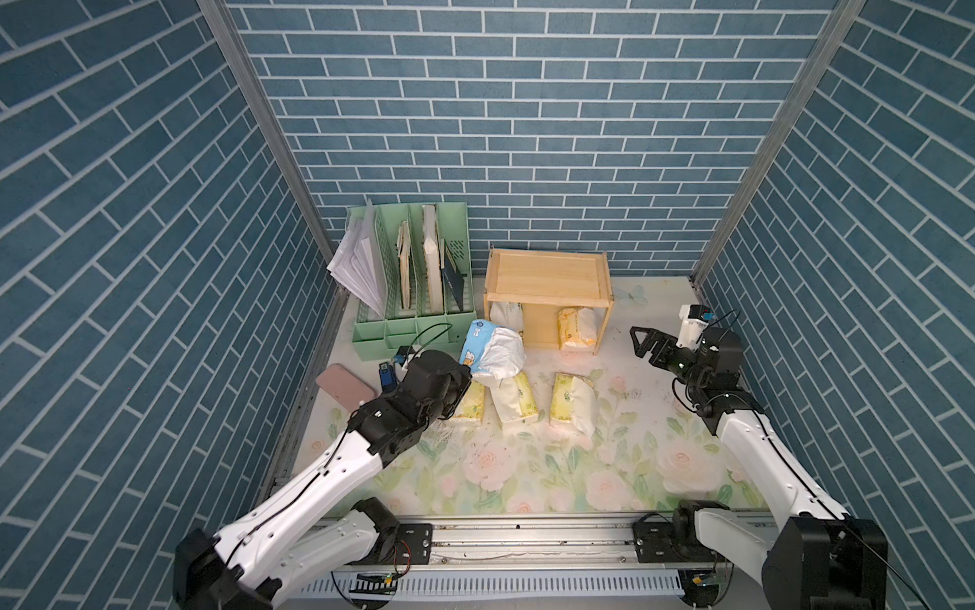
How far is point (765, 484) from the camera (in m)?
0.457
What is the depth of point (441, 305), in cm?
110.7
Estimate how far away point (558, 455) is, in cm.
87.4
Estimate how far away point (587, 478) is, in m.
0.841
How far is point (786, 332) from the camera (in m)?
0.890
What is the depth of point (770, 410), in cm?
94.8
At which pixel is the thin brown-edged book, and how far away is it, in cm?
(404, 237), 103.1 cm
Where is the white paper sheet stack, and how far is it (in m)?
(360, 262), 0.903 m
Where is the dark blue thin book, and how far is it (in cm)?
(454, 281), 104.4 cm
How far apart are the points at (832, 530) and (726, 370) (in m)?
0.252
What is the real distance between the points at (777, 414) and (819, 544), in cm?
63.1
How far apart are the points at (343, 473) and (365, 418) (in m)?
0.075
